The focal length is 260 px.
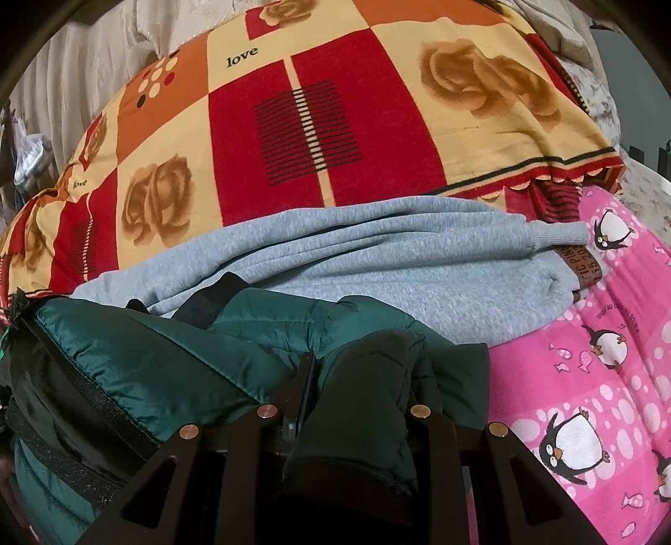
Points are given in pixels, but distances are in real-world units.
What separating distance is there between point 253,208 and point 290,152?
8.3 centimetres

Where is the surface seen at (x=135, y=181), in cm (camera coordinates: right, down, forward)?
(-36.7, -21.0, 32.7)

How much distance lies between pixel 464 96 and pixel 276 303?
317 mm

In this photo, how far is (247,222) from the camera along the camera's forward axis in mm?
280

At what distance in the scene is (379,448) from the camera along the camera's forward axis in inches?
2.45

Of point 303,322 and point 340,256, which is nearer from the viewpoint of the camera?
point 303,322

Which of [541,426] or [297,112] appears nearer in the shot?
[541,426]

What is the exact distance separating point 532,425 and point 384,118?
32.4cm

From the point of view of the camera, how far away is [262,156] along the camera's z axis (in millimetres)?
281

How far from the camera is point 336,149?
26.7 centimetres

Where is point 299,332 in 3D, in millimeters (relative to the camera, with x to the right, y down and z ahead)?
(-26, 24, 175)

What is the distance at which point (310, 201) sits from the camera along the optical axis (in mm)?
282

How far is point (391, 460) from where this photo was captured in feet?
0.196

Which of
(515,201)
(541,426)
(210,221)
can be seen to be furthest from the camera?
(210,221)

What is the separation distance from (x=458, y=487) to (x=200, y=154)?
0.421 meters

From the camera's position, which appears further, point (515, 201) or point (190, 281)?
point (190, 281)

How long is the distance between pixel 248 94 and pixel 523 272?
0.403 metres

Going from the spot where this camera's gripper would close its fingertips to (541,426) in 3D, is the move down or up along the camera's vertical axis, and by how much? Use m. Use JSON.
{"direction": "down", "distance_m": 0.039}

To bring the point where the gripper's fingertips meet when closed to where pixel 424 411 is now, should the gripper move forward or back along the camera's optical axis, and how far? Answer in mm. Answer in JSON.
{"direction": "back", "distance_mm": 48}

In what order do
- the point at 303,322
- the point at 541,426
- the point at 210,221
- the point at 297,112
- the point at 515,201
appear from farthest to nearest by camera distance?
the point at 210,221 → the point at 297,112 → the point at 515,201 → the point at 303,322 → the point at 541,426

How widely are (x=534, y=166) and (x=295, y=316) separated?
29.4 centimetres

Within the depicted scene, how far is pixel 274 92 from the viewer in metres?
0.264

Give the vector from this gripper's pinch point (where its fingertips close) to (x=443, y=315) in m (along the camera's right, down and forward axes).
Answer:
(0.078, -0.023, 0.055)

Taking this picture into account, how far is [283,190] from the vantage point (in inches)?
11.18

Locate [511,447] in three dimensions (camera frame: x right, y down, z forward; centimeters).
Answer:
(5.4, 4.7, 5.7)

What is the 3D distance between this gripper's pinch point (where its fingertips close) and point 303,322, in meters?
0.060

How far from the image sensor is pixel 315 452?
6.1 centimetres
